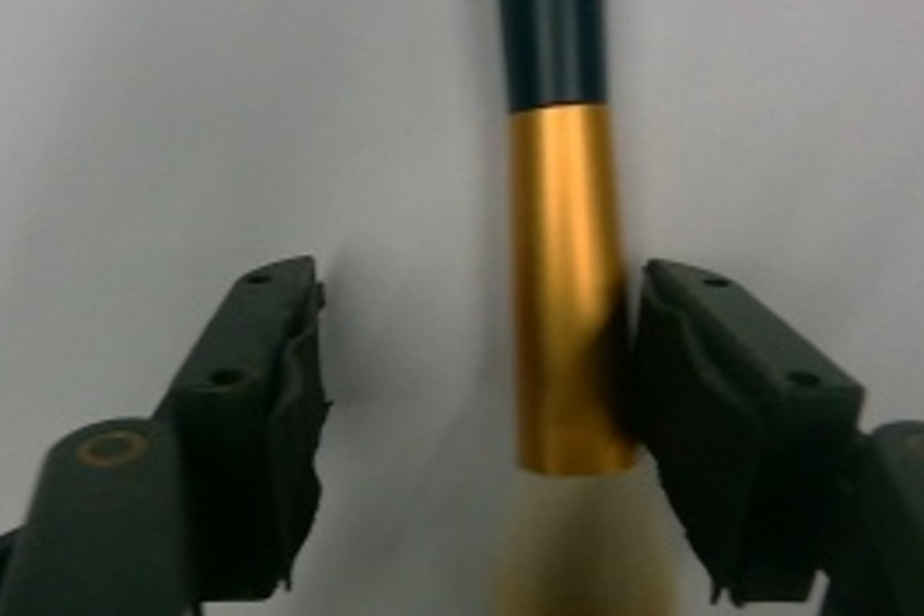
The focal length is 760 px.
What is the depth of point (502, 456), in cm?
11.4
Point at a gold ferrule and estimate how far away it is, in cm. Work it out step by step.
Pixel: (579, 442)
Edge pixels: (565, 106), (578, 473)
Span in pixels = sqrt((578 - 565)^2 + (473 - 106)^2) = 367 px
Actual span: about 4.4 cm
Depth = focal length * actual span / span in pixels = 760 * 4.4 / 367 = 9.1 cm
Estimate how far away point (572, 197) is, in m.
0.09
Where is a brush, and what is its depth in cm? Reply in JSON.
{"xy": [582, 568], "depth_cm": 10.2}
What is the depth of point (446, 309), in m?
0.11
